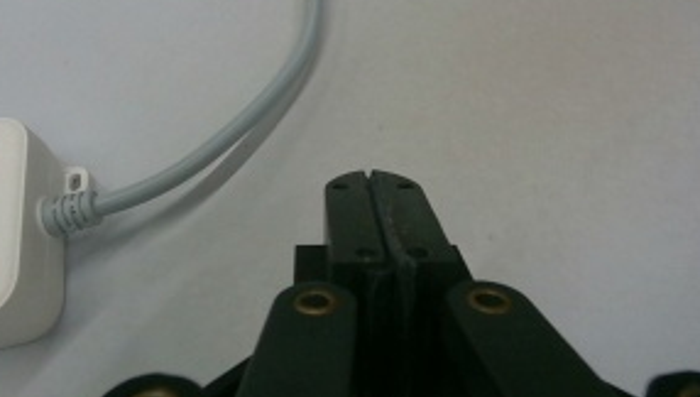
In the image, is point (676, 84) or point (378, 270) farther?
point (676, 84)

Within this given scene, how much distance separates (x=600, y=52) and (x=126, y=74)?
0.196m

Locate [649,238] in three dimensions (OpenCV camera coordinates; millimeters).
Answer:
(99, 13, 181)

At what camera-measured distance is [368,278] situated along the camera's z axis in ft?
0.270

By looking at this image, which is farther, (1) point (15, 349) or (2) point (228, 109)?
(2) point (228, 109)

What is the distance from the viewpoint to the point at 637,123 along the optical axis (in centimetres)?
20.2

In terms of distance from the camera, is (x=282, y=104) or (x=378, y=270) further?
(x=282, y=104)

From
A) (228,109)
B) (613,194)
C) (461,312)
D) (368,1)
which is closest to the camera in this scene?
(461,312)

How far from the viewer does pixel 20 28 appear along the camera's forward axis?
232mm

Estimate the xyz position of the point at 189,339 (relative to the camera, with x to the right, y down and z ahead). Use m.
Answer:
(-0.051, 0.045, 0.168)

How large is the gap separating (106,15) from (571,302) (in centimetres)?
22.4

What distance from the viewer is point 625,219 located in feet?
0.604

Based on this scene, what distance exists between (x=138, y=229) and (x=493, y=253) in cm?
12.3

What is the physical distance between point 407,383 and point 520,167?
13.1 cm

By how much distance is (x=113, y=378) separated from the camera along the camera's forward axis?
0.535ft

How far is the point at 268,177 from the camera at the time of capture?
7.64 inches

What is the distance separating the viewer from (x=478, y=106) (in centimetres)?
20.7

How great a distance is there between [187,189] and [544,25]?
0.529ft

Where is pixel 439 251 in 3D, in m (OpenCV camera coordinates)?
(0.014, 0.008, 0.085)

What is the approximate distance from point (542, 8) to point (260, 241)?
0.156 metres

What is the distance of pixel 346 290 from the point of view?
3.00 inches

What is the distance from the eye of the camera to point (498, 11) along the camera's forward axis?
0.229 m

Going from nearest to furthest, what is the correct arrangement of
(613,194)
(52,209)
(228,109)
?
1. (52,209)
2. (613,194)
3. (228,109)
